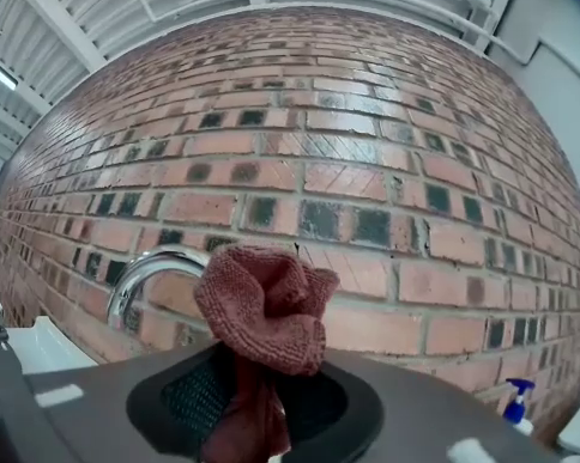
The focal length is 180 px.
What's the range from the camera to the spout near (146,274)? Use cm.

12.1 centimeters

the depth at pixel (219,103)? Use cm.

31.5 centimeters

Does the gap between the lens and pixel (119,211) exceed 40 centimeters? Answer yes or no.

no

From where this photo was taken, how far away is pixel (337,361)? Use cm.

6.6 centimeters

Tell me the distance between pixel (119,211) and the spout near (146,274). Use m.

0.233 meters

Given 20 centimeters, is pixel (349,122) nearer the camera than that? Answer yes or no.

no

